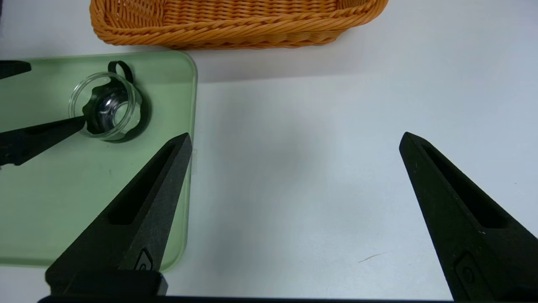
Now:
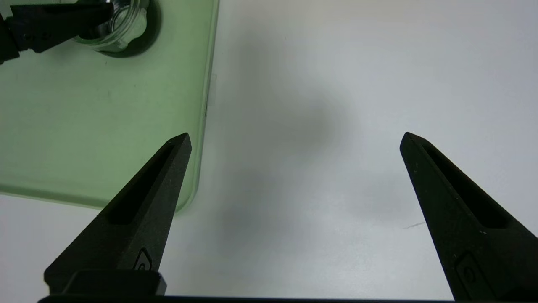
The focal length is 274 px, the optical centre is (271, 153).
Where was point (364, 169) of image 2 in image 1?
[322, 216]
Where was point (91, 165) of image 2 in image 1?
hidden
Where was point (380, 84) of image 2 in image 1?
[326, 146]
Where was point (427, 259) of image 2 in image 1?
[383, 288]
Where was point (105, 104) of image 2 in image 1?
[106, 180]
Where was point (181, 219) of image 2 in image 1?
[171, 274]
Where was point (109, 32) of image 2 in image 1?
[112, 125]
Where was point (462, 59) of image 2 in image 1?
[385, 122]
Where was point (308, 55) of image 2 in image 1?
[268, 129]
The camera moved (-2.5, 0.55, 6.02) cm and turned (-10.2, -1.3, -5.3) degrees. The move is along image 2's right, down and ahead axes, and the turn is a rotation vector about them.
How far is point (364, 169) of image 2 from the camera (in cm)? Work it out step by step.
Same point in image 1: (322, 216)
Lens distortion: small
With the camera's turn undone = (322, 216) rotated by (10.2, 1.3, 5.3) degrees = (323, 171)
Parallax in x = 323 - 364 = -41 px
Pixels from centre = 323 - 271 = 52 px
Depth = (focal length * move right - pixels from centre * move ahead) / parallax = (274 * (-2.5) - 52 * 6.02) / (-41) = (-685 - 313.04) / (-41) = -998.04 / (-41) = 24.3 cm
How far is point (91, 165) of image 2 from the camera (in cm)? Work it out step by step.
Same point in image 1: hidden, so can't triangulate
Estimated depth ≈ 27.7 cm
